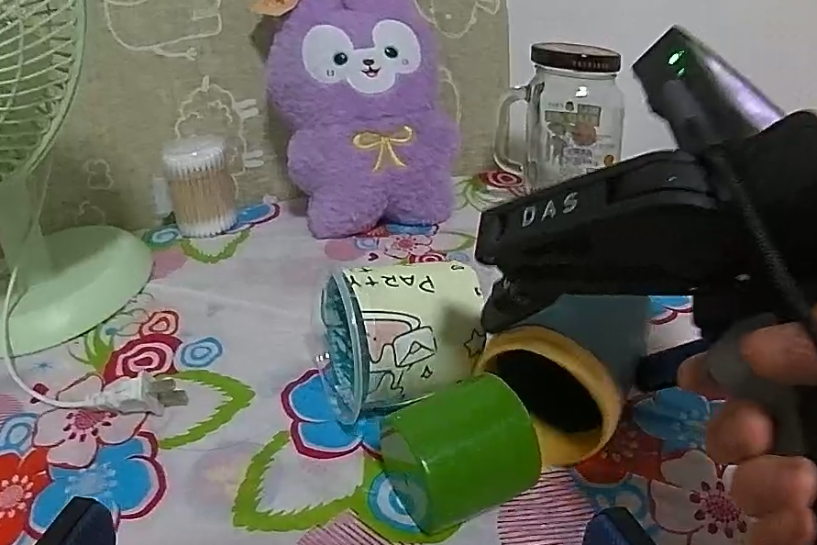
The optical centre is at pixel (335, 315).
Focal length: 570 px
Give the position of the small green cup in the camera frame (x forward, y right, z up), in cm.
(19.1, 4.0, -3.9)
Where is the purple plush located with respect to the camera? Answer as x, y, z in cm, with axes x forward, y right, z up.
(38.3, 0.5, 20.7)
